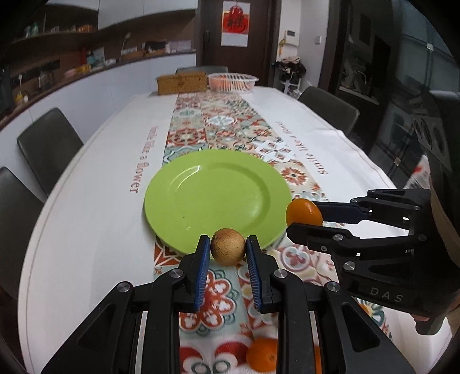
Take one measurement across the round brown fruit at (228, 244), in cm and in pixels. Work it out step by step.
Actual span ≈ 2.7 cm
Edges: (228, 228), (228, 266)
Apparent span = 266 - 228 = 38 px
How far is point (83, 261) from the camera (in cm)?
17.7
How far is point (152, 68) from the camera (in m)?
1.287
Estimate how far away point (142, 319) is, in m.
0.140
